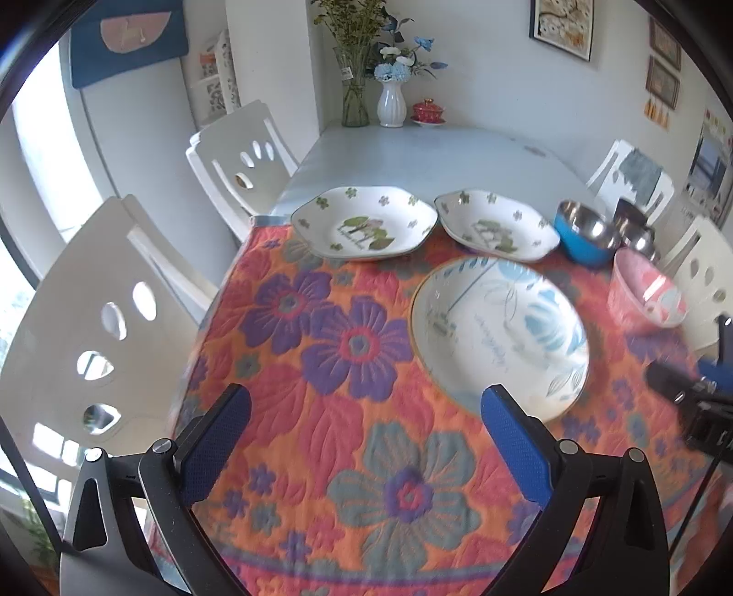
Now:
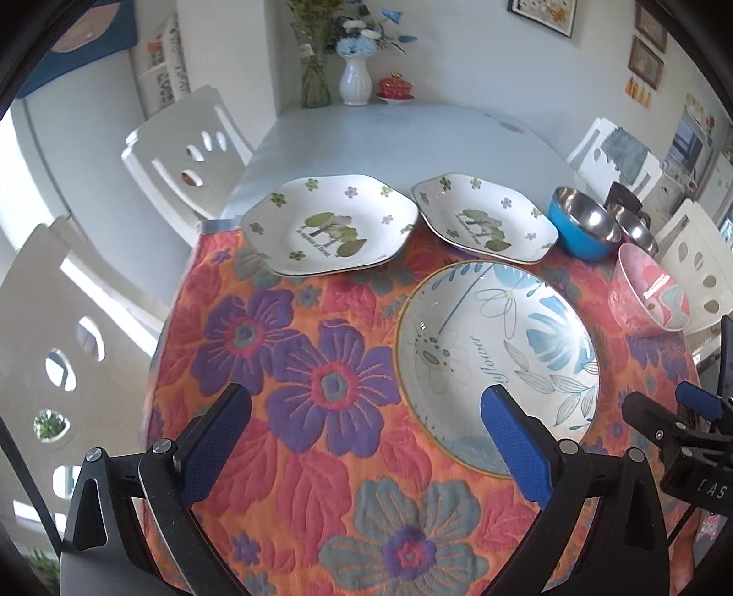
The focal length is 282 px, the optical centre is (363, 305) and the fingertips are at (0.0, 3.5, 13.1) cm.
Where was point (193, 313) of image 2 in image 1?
[244, 285]
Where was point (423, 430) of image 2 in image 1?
[430, 383]
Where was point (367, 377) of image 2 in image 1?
[386, 340]
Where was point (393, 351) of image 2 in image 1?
[409, 322]
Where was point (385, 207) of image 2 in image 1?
[412, 214]
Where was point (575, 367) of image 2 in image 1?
[568, 350]
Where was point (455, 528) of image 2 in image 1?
[451, 475]
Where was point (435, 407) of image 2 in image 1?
[442, 367]
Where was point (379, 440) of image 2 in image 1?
[391, 390]
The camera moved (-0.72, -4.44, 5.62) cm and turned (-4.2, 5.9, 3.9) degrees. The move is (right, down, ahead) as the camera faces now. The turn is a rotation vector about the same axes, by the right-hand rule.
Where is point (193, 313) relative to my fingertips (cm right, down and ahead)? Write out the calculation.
Same point in image 1: (244, 285)
Lens distortion: noticeable, but triangulation still works here
Corrected for the turn = (244, 285) rotated by (4.2, -5.9, -3.9) degrees = (205, 272)
Parallax in y = 272 - 313 = -41 px
Pixels from centre = 272 - 305 = -33 px
Depth = (focal length · move down - pixels from centre · move ahead) / parallax = (282 · (-4.44) - (-33) · 5.62) / (-41) = (-1252.08 - (-185.46)) / (-41) = -1066.62 / (-41) = 26.0 cm
Right of the camera ≈ -18.1 cm
Down from the camera ≈ 0.8 cm
From the fingertips = (right, down, depth) - fingertips = (-18.1, 0.8, 26.0) - (0.0, 3.5, 13.1) = (-18.1, -2.7, 12.9) cm
Between the fingers? no
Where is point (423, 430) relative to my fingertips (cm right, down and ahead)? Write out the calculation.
Same point in image 1: (430, 383)
Lens distortion: too large to triangulate
Depth ≈ 16.8 cm
Right of the camera ≈ 3.9 cm
Down from the camera ≈ 8.1 cm
From the fingertips = (right, down, depth) - fingertips = (3.9, 8.1, 16.8) - (0.0, 3.5, 13.1) = (3.9, 4.6, 3.7) cm
Between the fingers? no
